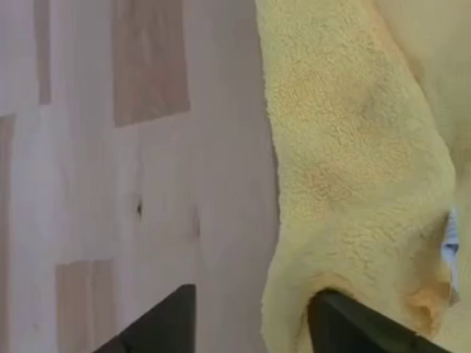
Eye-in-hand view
Centering the claw on the towel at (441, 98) means moving it 90 millimetres to the right and 47 millimetres up.
To be level with the towel, the gripper must still advance 94 millimetres.
